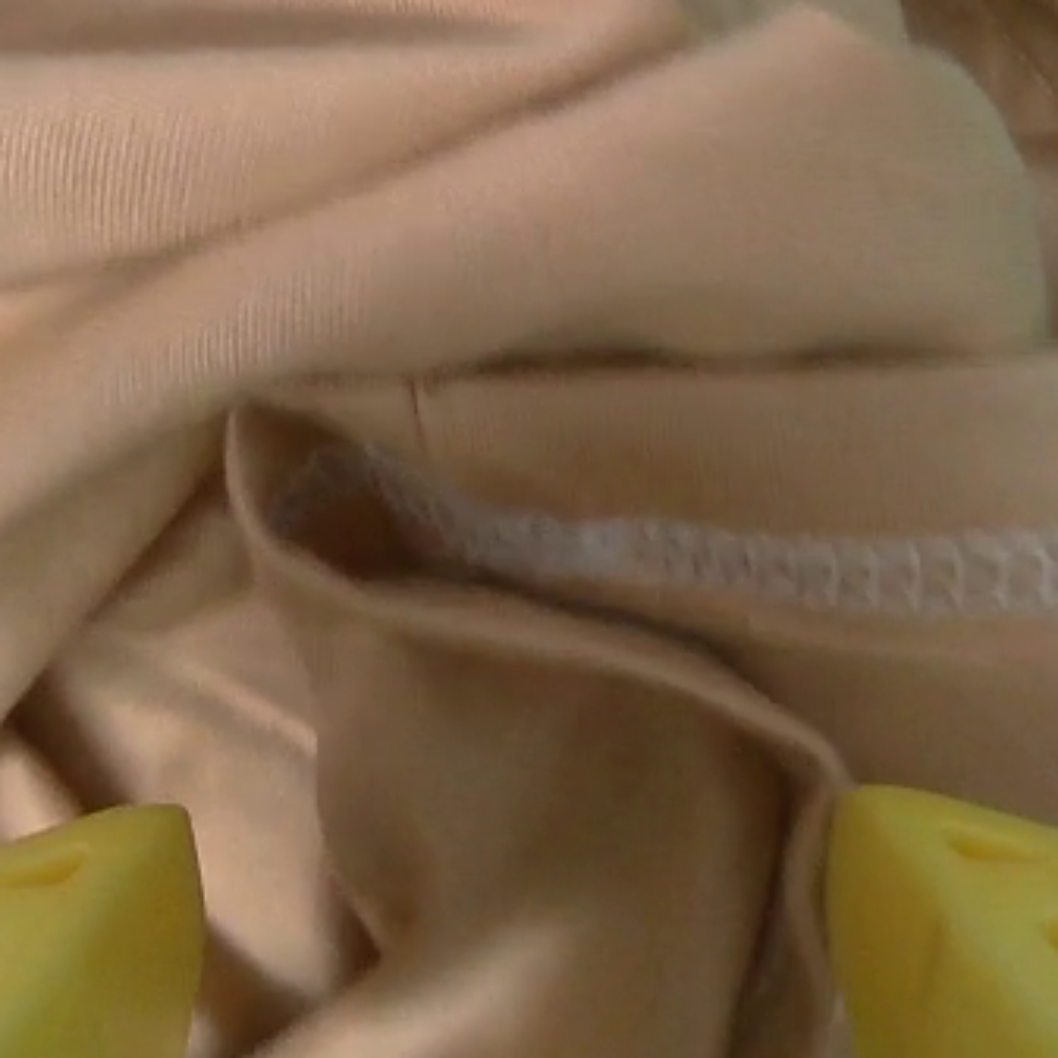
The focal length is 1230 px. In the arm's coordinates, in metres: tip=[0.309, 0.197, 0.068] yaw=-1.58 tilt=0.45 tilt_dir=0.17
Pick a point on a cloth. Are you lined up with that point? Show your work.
Cloth: pixel (475, 328)
Spot straight below the gripper: (520, 810)
Offset right in the image ≈ -0.001 m
Offset up in the image ≈ 0.039 m
Image right, in the arm's axes = (cos(yaw), sin(yaw)) = (cos(-1.58), sin(-1.58)) = (-0.009, -1.000)
Image up, in the arm's axes = (-sin(yaw), cos(yaw)) = (1.000, -0.009)
Move = offset right × image right + offset up × image up = -0.001 × (-0.009, -1.000) + 0.039 × (1.000, -0.009) = (0.039, 0.001) m
New position = tip + move = (0.309, 0.197) + (0.039, 0.001) = (0.348, 0.198) m
Length of the move = √(0.039² + 0.001²) = 0.039 m
Lined up (within 0.02 m)? 0.039 ≥ 0.02, so no
